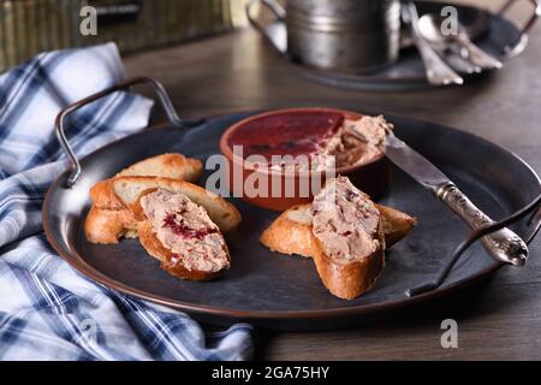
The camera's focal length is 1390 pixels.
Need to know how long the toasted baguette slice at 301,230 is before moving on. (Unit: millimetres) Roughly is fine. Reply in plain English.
My estimate is 103 millimetres.

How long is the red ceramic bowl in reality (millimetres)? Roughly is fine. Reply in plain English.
I make the red ceramic bowl about 120 millimetres.

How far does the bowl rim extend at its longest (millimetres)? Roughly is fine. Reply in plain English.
Maybe 119 millimetres.

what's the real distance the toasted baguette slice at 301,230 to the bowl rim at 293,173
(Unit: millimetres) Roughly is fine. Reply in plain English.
About 60 millimetres.

